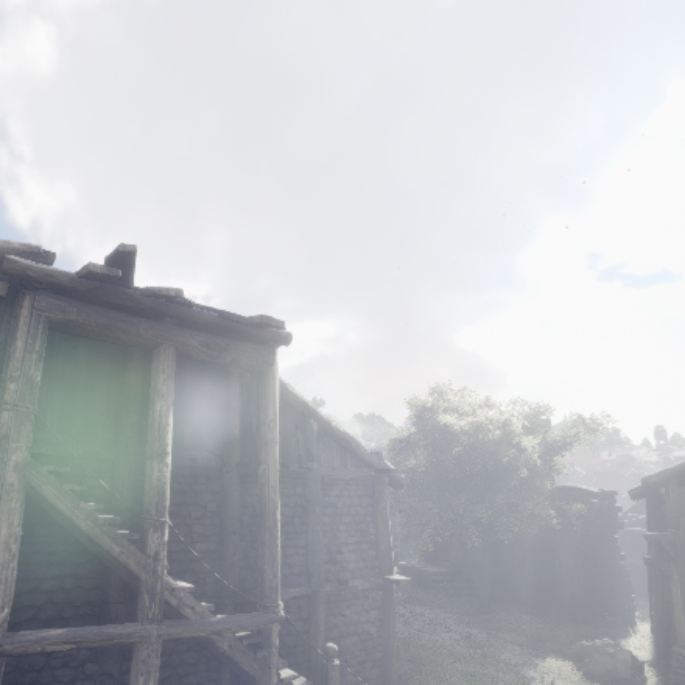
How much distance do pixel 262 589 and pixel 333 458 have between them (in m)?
4.96

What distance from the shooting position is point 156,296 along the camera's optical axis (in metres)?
8.28

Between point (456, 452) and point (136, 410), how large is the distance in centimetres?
1857

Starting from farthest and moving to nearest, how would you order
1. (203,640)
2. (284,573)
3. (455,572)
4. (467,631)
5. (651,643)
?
(455,572) > (651,643) > (467,631) > (284,573) > (203,640)

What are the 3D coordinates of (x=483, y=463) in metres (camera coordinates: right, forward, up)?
(6.67, 24.61, -6.00)

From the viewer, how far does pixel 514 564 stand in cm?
2911

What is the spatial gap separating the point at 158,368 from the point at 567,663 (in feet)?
57.0

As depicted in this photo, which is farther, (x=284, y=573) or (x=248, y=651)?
(x=284, y=573)

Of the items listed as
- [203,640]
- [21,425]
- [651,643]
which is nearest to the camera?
[21,425]

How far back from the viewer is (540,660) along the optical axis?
17.7 meters

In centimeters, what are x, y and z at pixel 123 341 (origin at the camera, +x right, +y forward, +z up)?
(-382, 829, -2)

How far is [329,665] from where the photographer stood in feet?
30.2

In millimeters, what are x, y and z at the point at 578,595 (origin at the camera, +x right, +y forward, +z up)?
(11782, 25578, -12952)

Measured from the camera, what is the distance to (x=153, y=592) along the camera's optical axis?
24.2 feet

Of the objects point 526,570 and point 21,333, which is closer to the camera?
point 21,333

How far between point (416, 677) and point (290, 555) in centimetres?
633

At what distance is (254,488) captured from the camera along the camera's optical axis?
11.6 meters

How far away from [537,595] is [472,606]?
753 centimetres

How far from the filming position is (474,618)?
22726 mm

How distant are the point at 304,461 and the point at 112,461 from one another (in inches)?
192

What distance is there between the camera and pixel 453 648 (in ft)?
57.9

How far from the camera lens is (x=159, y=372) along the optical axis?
27.8ft
